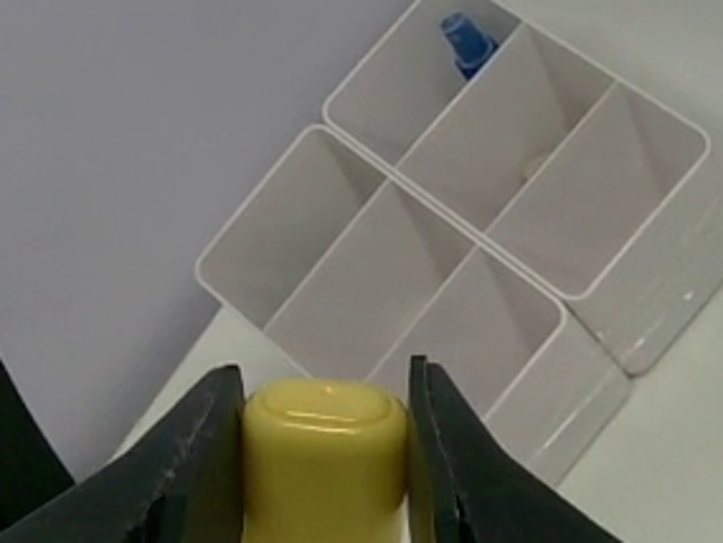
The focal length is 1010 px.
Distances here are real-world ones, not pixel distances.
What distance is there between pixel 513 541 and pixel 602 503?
14.75 inches

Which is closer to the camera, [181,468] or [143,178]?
[181,468]

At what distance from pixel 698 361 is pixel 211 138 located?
14.10 inches

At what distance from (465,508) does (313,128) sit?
1.313 ft

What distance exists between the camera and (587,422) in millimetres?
447

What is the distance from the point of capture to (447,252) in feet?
1.592

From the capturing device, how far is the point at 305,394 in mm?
136

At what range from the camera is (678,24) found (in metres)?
0.560

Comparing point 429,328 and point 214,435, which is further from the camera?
point 429,328

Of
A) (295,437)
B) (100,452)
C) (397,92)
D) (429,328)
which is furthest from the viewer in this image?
(100,452)

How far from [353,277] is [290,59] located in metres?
0.262

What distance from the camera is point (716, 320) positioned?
17.73 inches

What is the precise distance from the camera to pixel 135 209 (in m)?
0.654

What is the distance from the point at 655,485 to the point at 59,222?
0.393 metres

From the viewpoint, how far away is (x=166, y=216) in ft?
2.191

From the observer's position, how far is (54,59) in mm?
595

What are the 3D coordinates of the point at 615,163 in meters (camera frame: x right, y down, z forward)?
(0.115, -0.049, 0.455)

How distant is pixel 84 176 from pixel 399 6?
0.838 ft

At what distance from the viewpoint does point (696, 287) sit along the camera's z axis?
0.448 metres

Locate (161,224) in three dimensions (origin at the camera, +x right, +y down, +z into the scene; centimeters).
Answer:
(-13.3, -3.1, 66.7)

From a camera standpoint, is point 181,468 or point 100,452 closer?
point 181,468

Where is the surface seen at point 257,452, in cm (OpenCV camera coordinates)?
(-1.4, 2.4, 13.2)

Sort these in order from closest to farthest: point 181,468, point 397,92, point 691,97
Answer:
point 181,468
point 397,92
point 691,97
